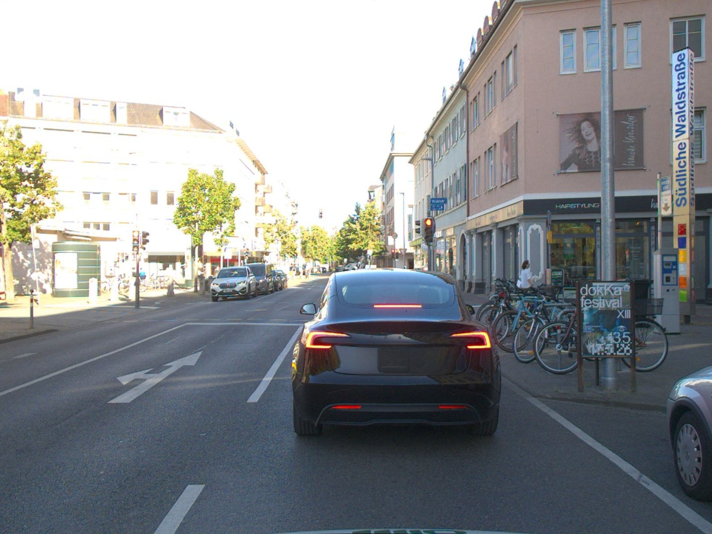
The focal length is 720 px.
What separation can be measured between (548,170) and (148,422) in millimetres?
22571

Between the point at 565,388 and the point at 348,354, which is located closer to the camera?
the point at 348,354

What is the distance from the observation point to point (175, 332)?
55.9 ft

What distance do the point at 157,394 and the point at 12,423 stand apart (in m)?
1.85

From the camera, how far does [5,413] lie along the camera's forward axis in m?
7.74

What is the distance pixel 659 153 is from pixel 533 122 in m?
4.67

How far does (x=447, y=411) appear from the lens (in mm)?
5675

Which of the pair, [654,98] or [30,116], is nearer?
[654,98]

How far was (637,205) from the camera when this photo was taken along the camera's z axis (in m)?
25.8

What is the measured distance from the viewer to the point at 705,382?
4725 millimetres

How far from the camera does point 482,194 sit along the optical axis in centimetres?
3577

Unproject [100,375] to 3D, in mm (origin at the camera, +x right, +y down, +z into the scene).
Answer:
(-3655, 1480, 10372)

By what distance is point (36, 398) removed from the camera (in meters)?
8.57

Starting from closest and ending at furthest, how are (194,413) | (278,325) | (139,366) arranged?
(194,413) < (139,366) < (278,325)

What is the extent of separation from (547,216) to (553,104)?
4.05m

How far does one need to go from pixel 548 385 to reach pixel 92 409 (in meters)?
5.37

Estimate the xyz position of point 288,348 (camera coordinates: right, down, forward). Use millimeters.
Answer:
(-1249, 1432, 13281)

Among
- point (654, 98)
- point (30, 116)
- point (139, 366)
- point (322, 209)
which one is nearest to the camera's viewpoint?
point (139, 366)

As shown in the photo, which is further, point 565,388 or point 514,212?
point 514,212

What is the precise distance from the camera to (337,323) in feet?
18.8

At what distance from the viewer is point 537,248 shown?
27025 mm

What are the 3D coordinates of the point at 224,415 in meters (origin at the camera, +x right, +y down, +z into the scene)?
(-1.35, 1.45, 7.41)

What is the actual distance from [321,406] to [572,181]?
22794 mm
